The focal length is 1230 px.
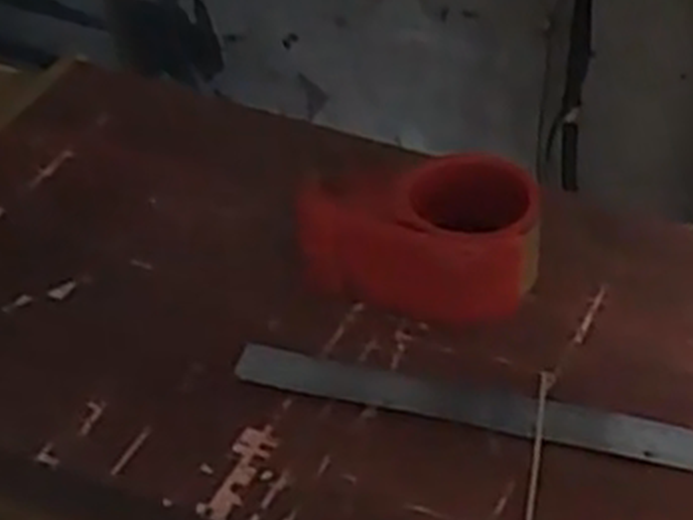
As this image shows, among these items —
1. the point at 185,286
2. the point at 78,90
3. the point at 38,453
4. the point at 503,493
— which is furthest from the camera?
the point at 78,90

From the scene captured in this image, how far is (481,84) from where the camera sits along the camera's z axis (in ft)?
4.56

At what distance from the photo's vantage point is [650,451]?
2.032 feet

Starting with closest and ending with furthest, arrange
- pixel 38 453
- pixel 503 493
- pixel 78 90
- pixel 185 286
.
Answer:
pixel 503 493, pixel 38 453, pixel 185 286, pixel 78 90

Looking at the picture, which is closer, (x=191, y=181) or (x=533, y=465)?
(x=533, y=465)

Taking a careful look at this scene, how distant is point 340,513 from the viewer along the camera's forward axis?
2.006 feet

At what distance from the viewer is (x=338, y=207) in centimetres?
70.3

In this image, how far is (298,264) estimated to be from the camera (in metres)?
0.71

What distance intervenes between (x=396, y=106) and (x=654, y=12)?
1.485 feet

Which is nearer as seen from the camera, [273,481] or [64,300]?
[273,481]

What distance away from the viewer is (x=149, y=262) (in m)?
0.77

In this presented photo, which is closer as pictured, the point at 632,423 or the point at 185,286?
the point at 632,423

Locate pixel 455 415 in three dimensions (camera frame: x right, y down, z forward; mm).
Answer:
(58, 83, 649)

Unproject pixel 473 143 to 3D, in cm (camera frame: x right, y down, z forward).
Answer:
(15.1, -13.8, 146.1)

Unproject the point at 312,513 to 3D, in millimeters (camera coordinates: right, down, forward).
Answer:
(-17, 126, 614)

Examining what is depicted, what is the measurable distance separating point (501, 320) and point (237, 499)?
0.590ft

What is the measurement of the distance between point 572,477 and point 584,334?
0.349 ft

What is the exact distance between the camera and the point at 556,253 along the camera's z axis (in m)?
0.72

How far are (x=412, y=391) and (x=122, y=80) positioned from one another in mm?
388

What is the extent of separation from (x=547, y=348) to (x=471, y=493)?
0.11m

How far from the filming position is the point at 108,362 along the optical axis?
707 mm

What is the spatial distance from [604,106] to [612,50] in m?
0.07

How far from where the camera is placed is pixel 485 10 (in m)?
1.30
